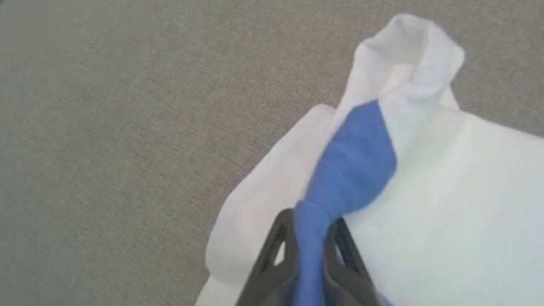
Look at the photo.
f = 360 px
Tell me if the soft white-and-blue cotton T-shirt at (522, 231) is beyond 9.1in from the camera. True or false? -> false
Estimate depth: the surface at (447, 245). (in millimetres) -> roughly 156mm
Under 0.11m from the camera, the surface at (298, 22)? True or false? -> false
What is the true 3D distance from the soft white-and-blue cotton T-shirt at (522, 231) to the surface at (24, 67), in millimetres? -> roughly 422mm
